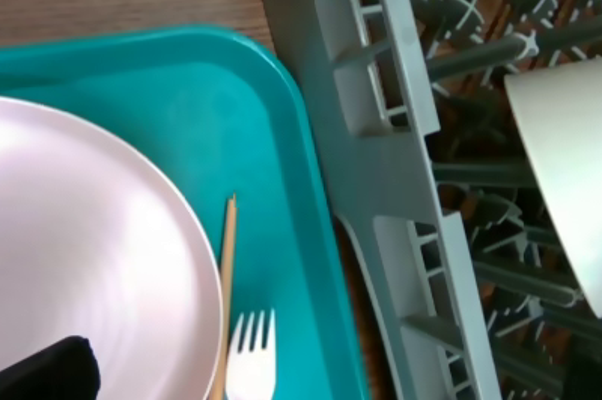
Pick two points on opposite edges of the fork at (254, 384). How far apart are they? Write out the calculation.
Real size ≈ 2.4 cm
Edges: (226, 384), (274, 384)
Apparent size = 274 - 226 = 48 px
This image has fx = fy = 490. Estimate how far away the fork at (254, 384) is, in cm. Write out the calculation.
Depth = focal length * real size / apparent size = 490 * 2.4 / 48 = 24.5 cm
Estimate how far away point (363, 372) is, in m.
0.257
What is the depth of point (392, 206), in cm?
19.5
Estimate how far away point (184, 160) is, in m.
0.232
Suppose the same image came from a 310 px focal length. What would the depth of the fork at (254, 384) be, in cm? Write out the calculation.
Depth = focal length * real size / apparent size = 310 * 2.4 / 48 = 15.5 cm
